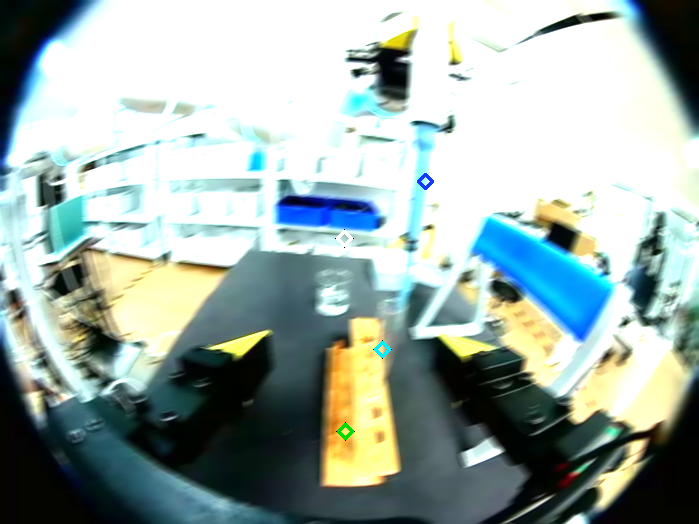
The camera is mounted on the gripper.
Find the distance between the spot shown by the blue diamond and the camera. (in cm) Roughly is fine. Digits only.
14
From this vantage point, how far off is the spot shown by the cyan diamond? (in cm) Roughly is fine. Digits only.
19
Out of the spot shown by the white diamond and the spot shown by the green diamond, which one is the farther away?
spot shown by the white diamond
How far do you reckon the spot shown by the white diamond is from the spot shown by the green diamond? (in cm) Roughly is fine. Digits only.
206
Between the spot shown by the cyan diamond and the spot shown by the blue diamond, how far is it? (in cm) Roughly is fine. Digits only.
14
